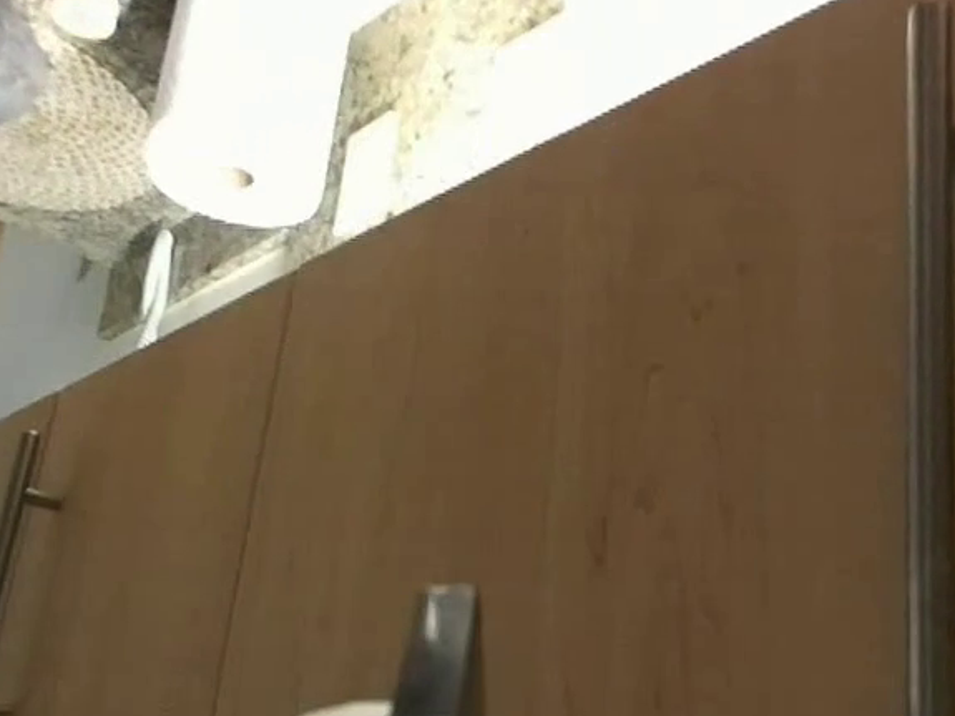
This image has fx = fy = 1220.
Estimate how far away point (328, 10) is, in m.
1.147
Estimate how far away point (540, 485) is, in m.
0.437
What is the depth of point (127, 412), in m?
0.712
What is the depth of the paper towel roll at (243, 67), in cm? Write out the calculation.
Actual size ≈ 15.6 cm
Opposite edges: (167, 52), (341, 87)
Size in the image = √((341 − 167)² + (87 − 52)²) = 177 px
Distance = focal length × actual size ÷ size in the image = 1220 × 15.6 ÷ 177 = 107.5 cm
